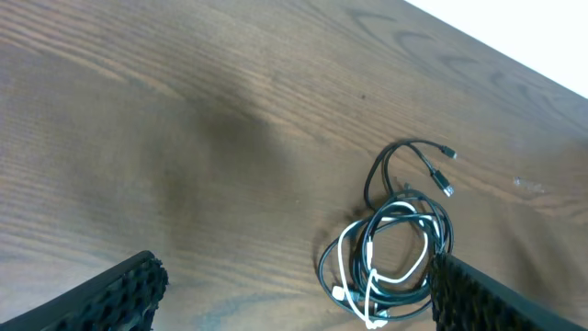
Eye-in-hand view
What advance is still needed to bring the fingertips level with the coil at (390, 257)?
Answer:
The coil at (390, 257): 21.3 centimetres.
Tell me which way, left or right, the TCP should go for the coil at (390, 257).
Answer:
Confirmed: right.
